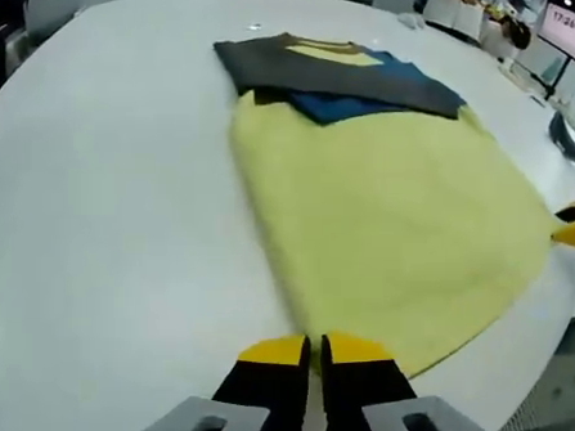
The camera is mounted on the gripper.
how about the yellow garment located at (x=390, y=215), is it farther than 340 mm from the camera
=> No.
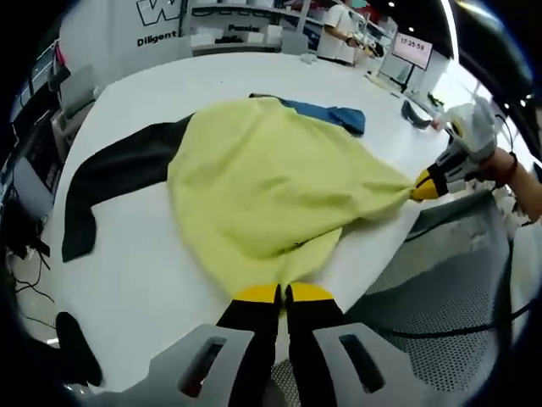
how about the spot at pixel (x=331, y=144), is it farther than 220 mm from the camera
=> Yes.
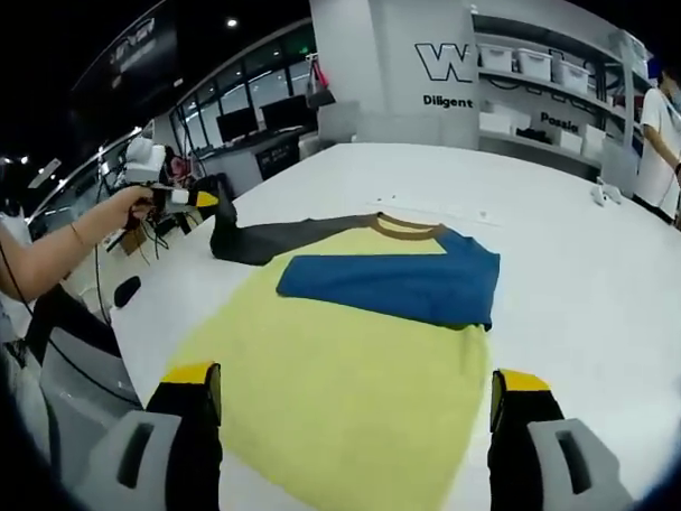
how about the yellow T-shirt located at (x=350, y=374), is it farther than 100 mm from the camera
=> Yes.
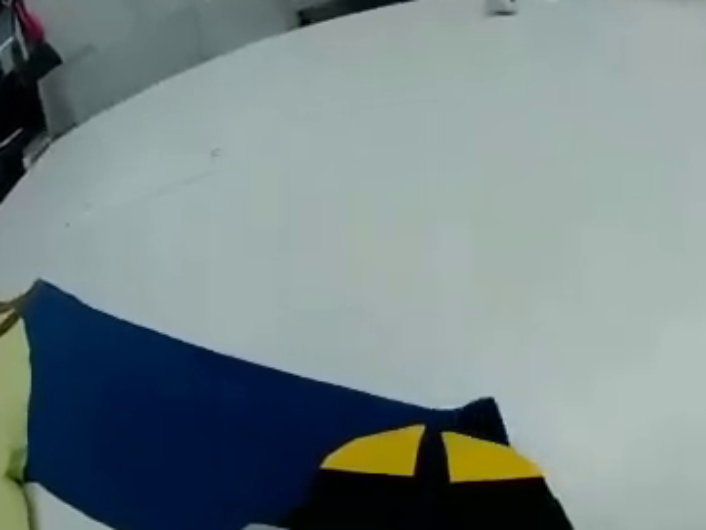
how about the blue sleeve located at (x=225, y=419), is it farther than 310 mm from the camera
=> No.
